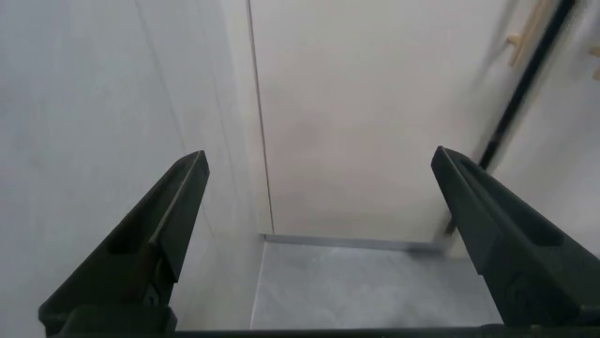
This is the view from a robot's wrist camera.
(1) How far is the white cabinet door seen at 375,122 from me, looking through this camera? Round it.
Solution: Approx. 0.52 m.
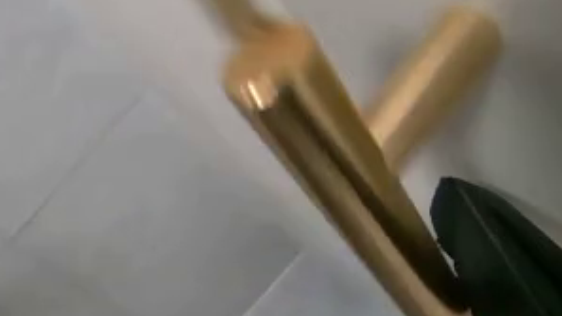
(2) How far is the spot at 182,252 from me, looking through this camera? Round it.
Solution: Approx. 0.77 m.
